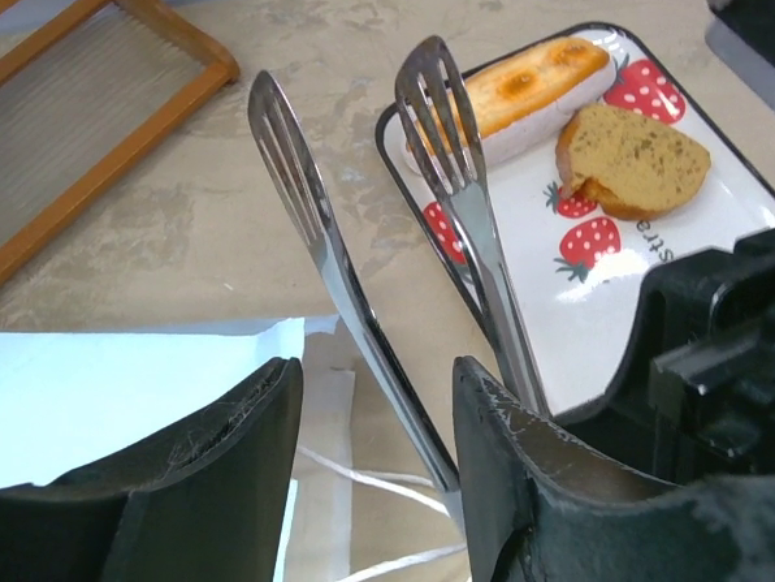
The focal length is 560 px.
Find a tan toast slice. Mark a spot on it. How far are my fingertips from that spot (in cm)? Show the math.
Where the fingertips would meet: pixel (375, 366), depth ≈ 14.8 cm
Tan toast slice: pixel (631, 164), depth ≈ 45.2 cm
Ahead = object depth - fingertip depth = 45.2 - 14.8 = 30.4 cm
Right of the fingertips ≈ 19.2 cm
Down from the fingertips ≈ -11.3 cm
Straight-line distance = √(ahead² + right² + down²) = √(30.4² + 19.2² + (-11.3)²) = 37.7 cm
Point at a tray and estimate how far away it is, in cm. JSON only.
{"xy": [576, 305], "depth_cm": 43.1}
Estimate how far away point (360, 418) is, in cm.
40.8
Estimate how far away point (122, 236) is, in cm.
47.1
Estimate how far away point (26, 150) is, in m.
0.501
